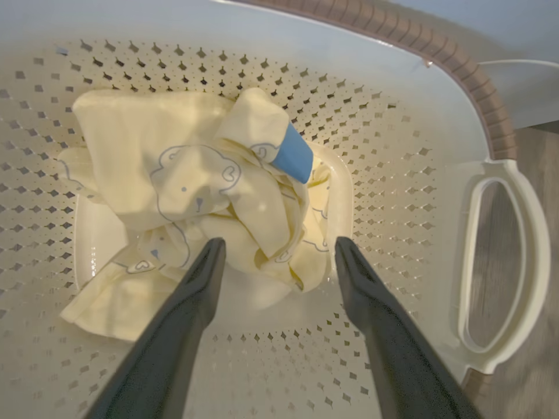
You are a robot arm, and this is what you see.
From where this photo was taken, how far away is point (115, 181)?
About 19.4 cm
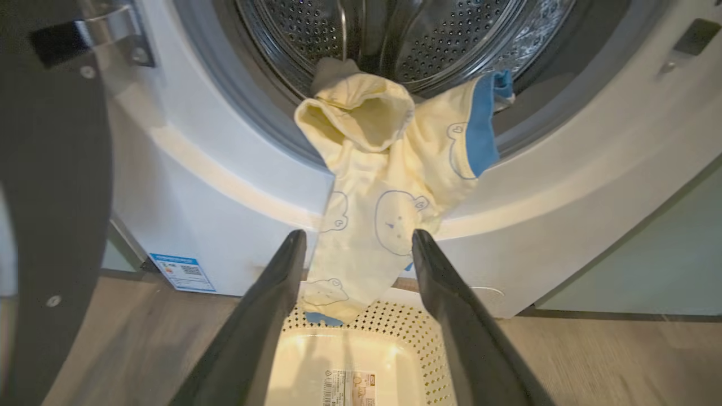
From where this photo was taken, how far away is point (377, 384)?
About 42.1 cm
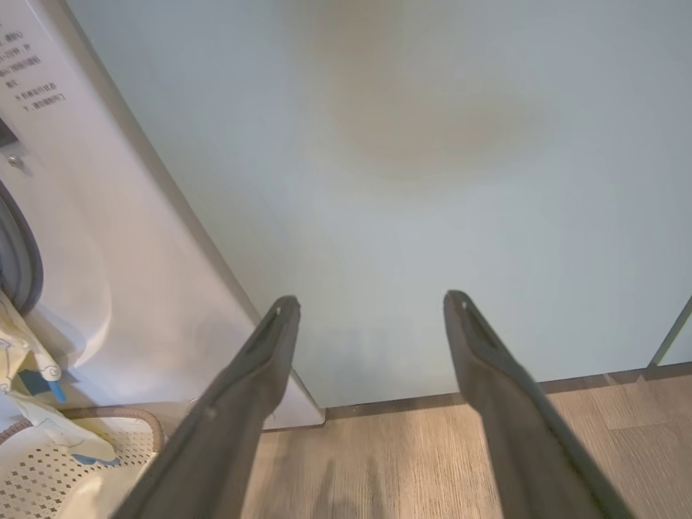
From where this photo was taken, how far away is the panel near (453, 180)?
About 23.4 cm
